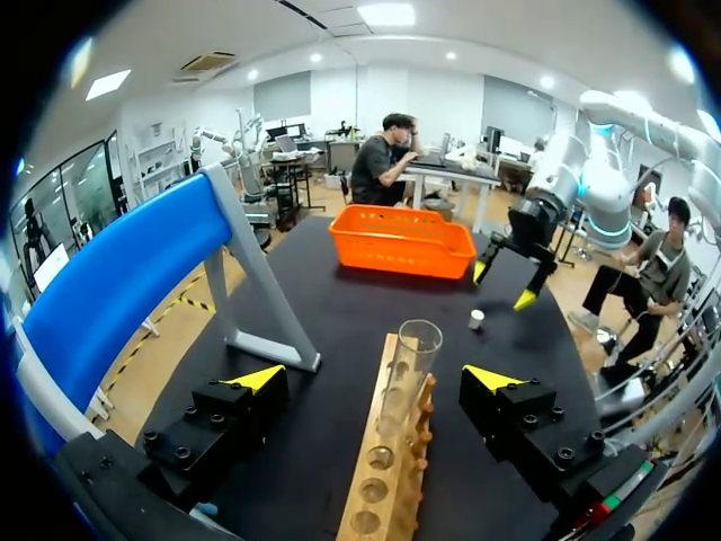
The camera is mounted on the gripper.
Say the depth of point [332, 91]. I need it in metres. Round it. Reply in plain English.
The distance between the lens and point [332, 91] is 3.9 metres.
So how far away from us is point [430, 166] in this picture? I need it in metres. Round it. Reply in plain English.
Seen from the camera, point [430, 166] lies at a depth of 1.6 metres.
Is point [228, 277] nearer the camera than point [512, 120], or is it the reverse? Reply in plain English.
Comparing how far point [228, 277] and point [512, 120] are from the camera, the nearer is point [228, 277].
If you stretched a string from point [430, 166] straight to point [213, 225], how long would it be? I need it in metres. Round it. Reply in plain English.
The Euclidean distance from point [430, 166] to point [213, 225] measures 1.7 metres.
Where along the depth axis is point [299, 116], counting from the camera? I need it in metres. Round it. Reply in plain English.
Looking through the camera, point [299, 116] is about 4.4 metres away.
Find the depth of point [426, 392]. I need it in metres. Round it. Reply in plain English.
Looking through the camera, point [426, 392] is about 0.2 metres away.
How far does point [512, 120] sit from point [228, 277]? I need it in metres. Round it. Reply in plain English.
The 3D distance between point [228, 277] and point [512, 120] comes to 5.7 metres.
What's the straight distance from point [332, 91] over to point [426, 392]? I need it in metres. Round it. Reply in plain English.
Straight-line distance, point [332, 91] to point [426, 392]: 5.7 metres.
